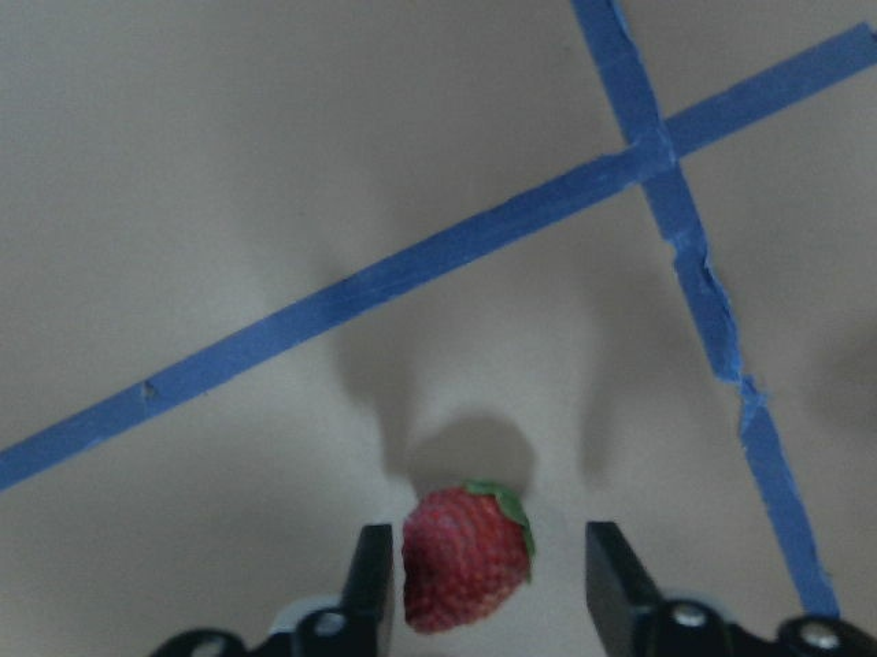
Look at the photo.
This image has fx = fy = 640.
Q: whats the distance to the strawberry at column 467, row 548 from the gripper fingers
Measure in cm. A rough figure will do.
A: Close to 1 cm.
